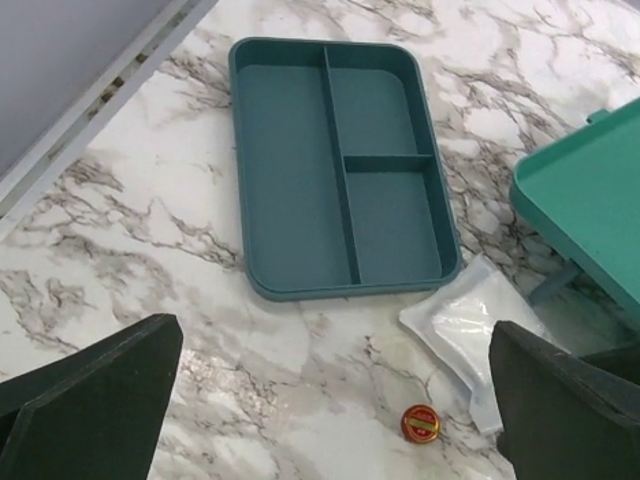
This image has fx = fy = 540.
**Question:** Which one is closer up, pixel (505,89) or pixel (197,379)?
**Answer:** It looks like pixel (197,379) is nearer.

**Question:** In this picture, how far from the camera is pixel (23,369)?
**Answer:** Depth: 335 millimetres.

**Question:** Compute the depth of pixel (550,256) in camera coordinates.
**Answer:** I'd estimate 436 millimetres.

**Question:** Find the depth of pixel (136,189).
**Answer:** I'd estimate 396 millimetres.

